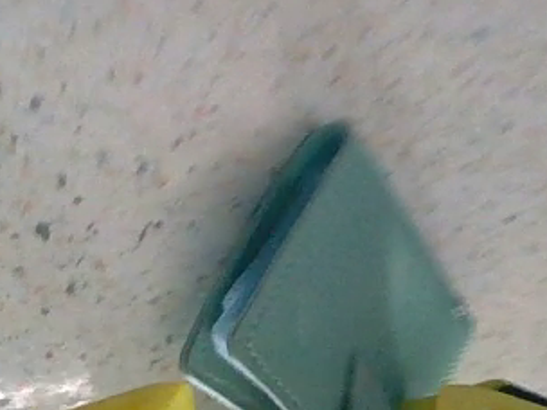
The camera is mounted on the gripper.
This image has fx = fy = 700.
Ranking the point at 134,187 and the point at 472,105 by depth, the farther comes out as the point at 472,105.
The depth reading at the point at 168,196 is 17.6 cm.
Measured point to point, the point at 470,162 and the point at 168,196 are 11.8 cm apart.
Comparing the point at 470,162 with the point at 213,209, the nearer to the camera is the point at 213,209.
